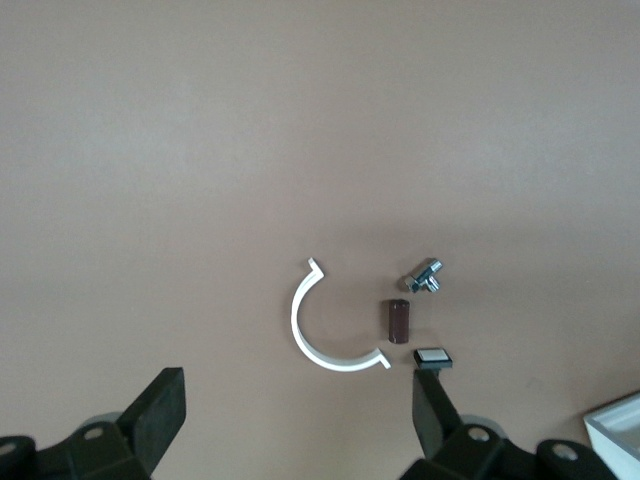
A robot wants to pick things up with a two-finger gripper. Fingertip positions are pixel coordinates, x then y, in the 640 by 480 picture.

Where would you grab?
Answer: [[430, 371], [431, 343]]

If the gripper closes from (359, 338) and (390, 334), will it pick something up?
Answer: No

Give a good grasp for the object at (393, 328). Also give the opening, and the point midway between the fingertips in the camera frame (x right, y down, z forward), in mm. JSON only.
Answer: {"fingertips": [[381, 320], [412, 318]], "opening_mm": 47, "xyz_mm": [111, 113, 584]}

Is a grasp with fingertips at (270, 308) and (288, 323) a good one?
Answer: No

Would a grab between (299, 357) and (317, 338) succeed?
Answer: Yes

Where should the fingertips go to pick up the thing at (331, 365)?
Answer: [[296, 351], [314, 338]]

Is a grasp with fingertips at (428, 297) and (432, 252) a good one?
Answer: Yes

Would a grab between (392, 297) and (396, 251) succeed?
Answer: No

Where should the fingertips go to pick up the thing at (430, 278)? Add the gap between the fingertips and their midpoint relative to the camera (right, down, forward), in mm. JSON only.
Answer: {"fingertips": [[415, 263], [437, 294]], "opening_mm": 60, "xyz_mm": [154, 52, 579]}

